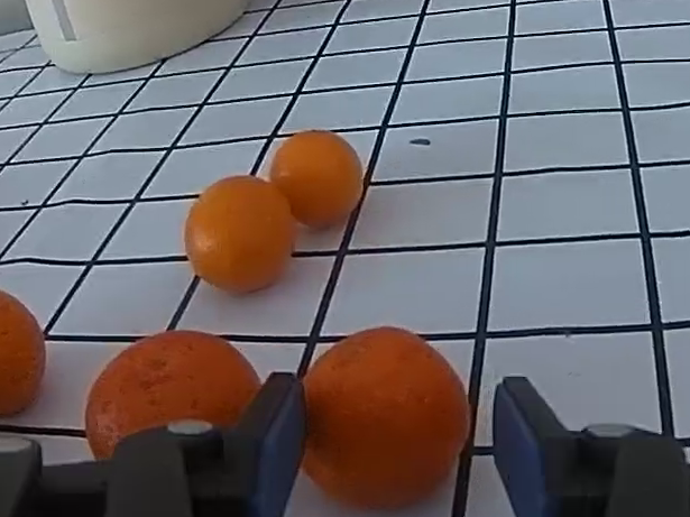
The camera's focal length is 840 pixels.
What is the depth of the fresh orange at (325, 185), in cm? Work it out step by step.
Actual size ≈ 3.2 cm
Edge pixels: (292, 135), (346, 216)
Size in the image = √((346 - 292)² + (216 - 135)²) = 97 px
Distance = focal length × actual size / size in the image = 840 × 3.2 / 97 = 27.7 cm
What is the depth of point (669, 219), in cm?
25.1
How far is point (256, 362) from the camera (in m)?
0.23
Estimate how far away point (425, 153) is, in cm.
31.3
